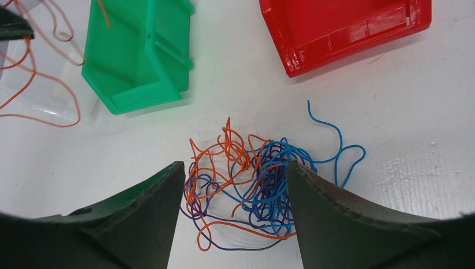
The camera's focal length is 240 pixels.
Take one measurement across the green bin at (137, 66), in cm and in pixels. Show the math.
Actual span ≈ 13.3 cm
Opposite edges: (85, 57), (189, 57)
Span in pixels = 189 − 85 = 104 px
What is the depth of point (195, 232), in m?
0.282
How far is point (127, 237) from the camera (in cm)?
7.2
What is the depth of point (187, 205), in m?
0.289
